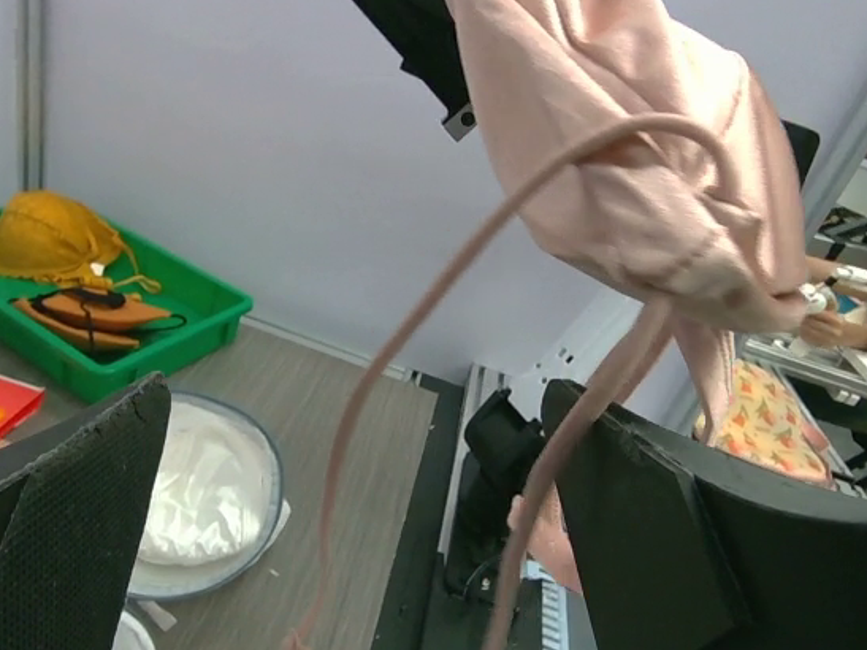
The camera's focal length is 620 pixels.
Sideways move to line up with the bag at [636, 141], please. right by 0.05 metres
